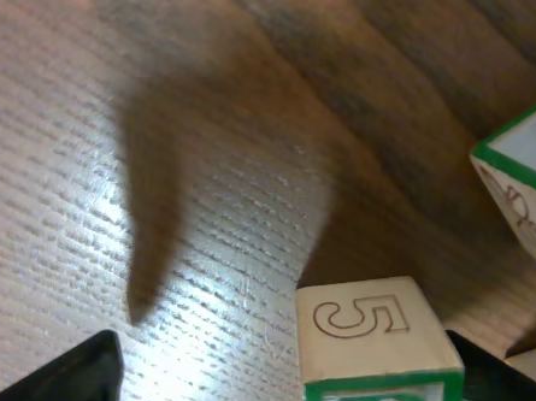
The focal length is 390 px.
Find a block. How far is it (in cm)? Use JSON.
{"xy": [381, 365], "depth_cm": 7.3}
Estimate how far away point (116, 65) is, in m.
0.08
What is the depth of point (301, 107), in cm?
8.1
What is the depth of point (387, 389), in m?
0.07
